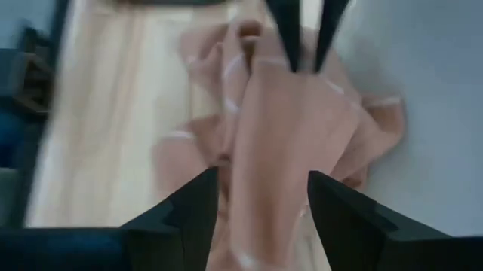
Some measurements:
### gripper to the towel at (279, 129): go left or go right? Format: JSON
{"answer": "right"}

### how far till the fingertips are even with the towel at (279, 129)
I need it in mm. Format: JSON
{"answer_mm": 105}

